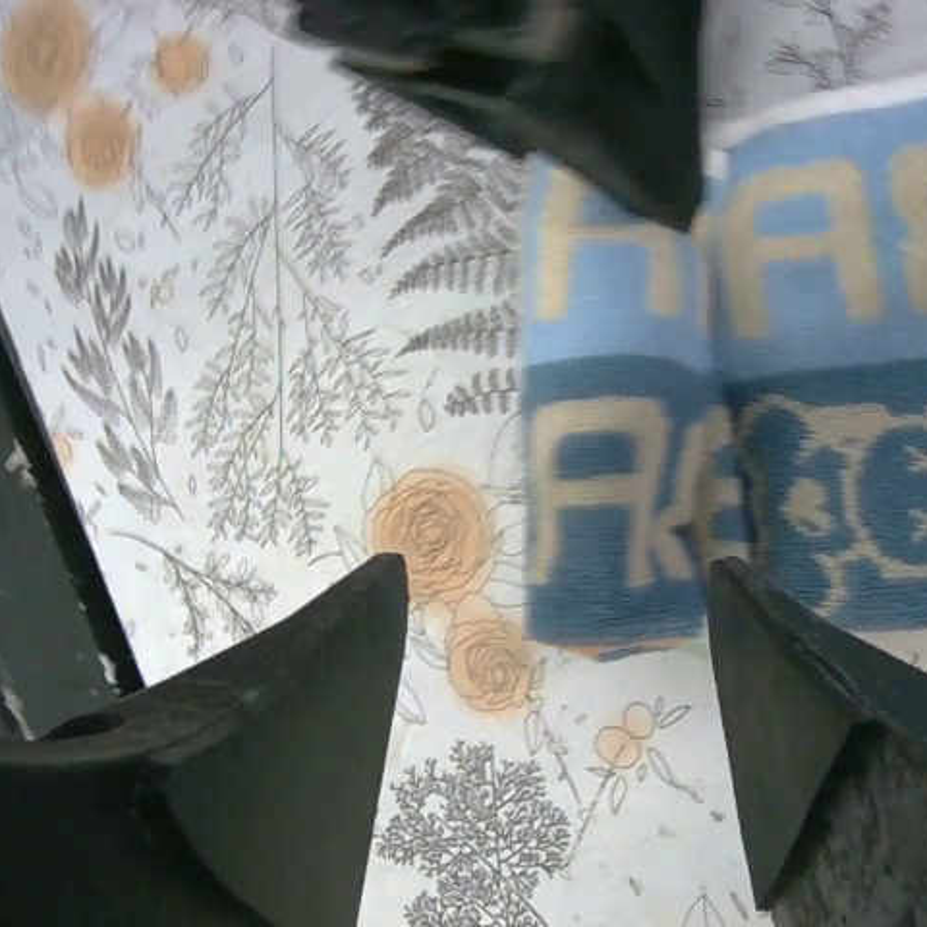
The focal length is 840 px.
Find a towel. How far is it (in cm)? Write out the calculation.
Location: (873, 387)
Edge pixels: (831, 94), (895, 629)
Size in the image = sqrt((895 - 831)^2 + (629 - 94)^2) = 539 px
Actual size: about 13.0 cm
Distance = focal length * actual size / size in the image = 840 * 13.0 / 539 = 20.3 cm
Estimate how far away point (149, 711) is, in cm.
8.0
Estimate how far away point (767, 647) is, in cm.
10.5
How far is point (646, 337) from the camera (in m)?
0.189
